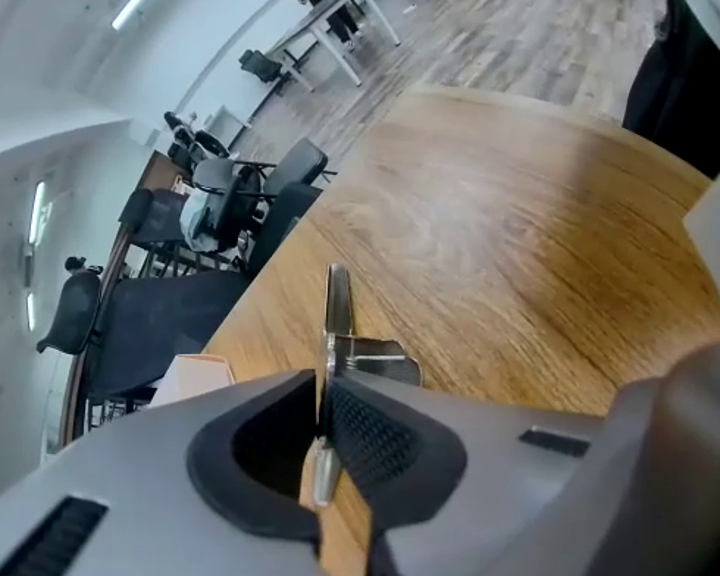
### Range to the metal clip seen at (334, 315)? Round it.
15 cm

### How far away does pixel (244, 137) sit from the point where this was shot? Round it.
326 cm

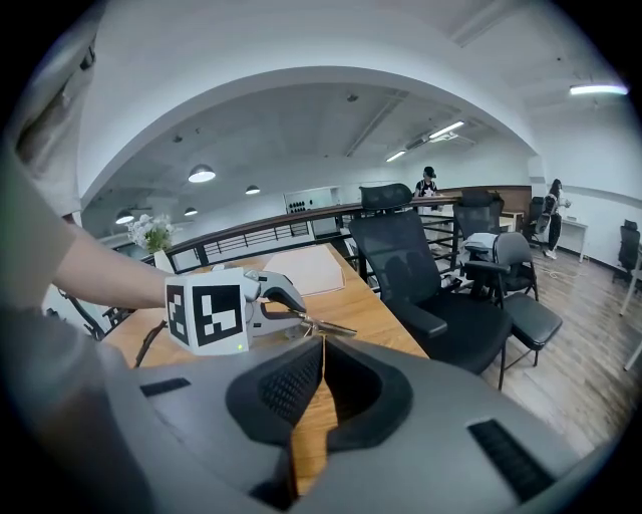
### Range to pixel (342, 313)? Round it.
31 cm

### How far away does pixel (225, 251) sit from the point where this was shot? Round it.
562 cm

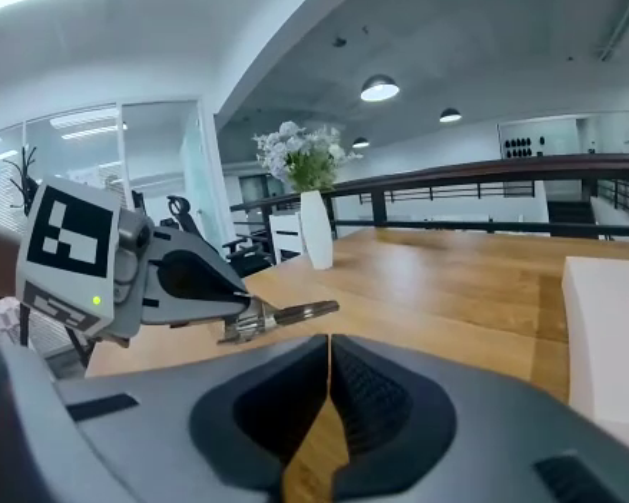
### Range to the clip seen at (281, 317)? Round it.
22 cm

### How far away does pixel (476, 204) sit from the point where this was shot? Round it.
464 cm

